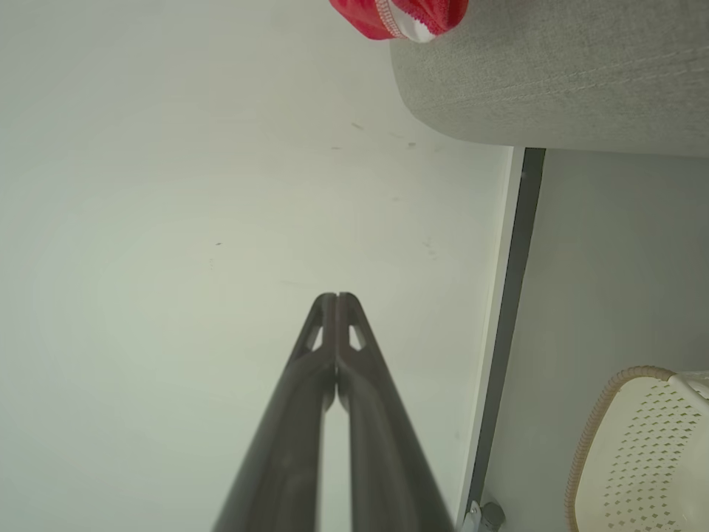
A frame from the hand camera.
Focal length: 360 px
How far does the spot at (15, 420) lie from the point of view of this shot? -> 68.5 cm
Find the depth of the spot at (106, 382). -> 69.0 cm
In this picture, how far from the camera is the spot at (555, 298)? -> 65.2 cm
